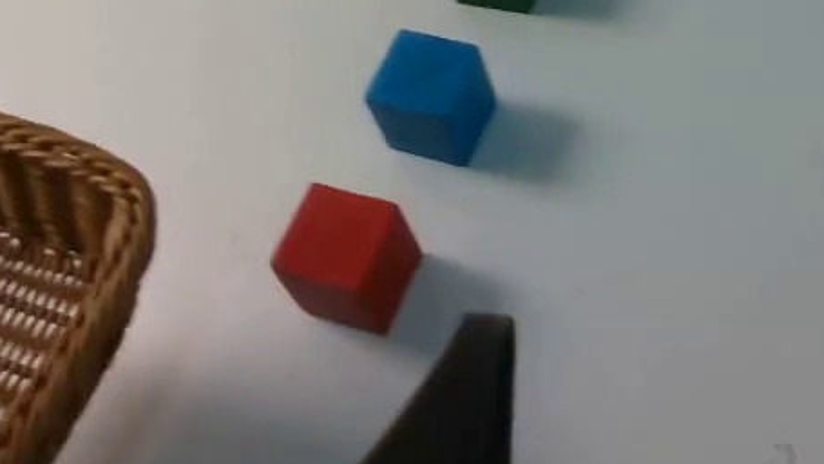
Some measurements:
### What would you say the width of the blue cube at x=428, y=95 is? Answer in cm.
about 6.9 centimetres

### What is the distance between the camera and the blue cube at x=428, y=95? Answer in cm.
about 58.5 centimetres

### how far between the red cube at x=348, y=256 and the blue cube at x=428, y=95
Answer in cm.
about 9.8 centimetres

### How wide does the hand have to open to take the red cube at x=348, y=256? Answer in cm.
about 6.7 centimetres

